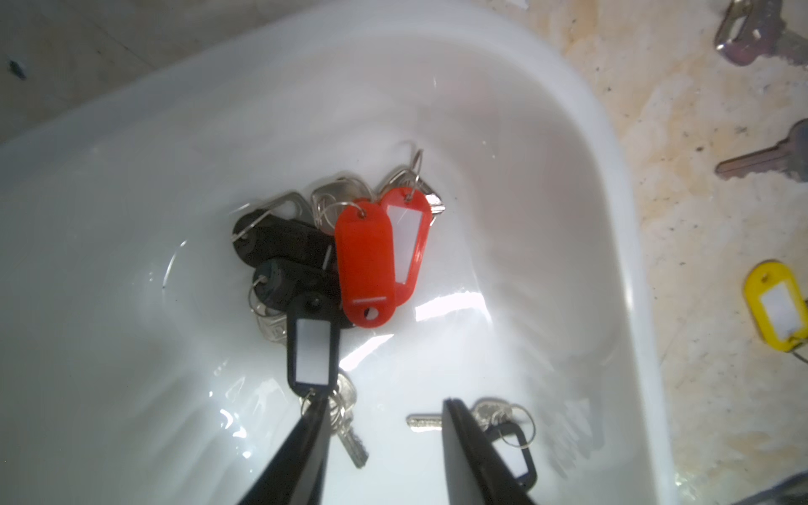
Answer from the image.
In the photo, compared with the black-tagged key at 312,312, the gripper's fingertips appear lower.
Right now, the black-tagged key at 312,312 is 47 millimetres from the gripper tips.
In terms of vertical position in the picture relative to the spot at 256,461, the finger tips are further up.
